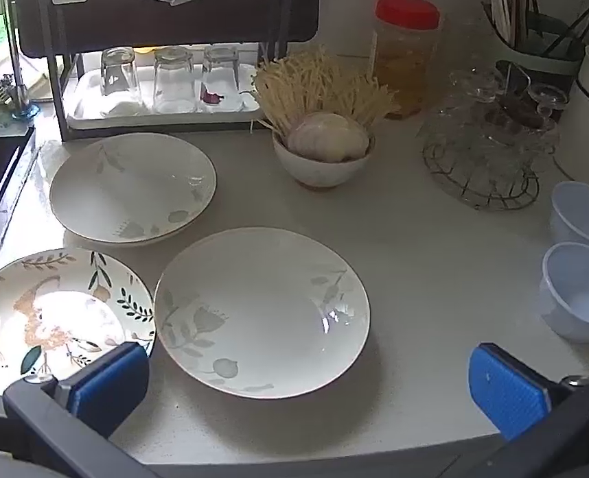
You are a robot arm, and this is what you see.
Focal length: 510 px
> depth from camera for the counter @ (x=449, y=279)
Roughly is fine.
It's 530 mm away.
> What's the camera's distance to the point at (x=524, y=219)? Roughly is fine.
Maybe 614 mm.
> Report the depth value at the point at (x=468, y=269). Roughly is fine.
It's about 542 mm away.
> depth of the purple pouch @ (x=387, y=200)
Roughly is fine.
I can't spot any purple pouch.
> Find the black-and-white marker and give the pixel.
I don't see a black-and-white marker.
